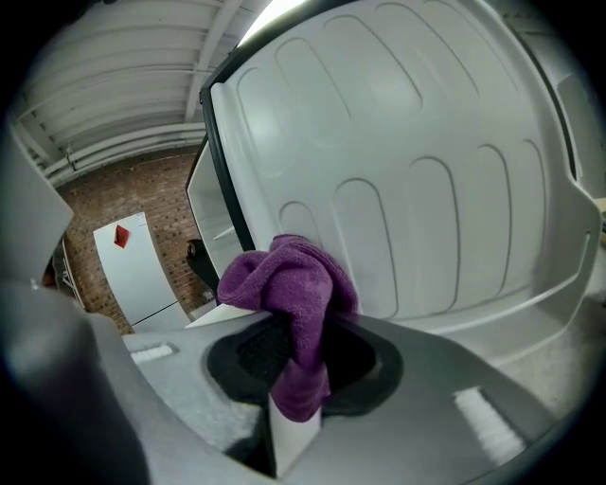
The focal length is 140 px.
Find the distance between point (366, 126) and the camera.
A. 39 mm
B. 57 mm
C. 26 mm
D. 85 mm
D.
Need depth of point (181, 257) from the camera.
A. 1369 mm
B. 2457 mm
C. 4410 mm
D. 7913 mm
A.
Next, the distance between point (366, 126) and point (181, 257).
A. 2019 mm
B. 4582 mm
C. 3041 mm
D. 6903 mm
A.
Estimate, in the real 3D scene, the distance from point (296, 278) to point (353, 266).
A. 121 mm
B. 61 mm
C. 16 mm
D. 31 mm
B.
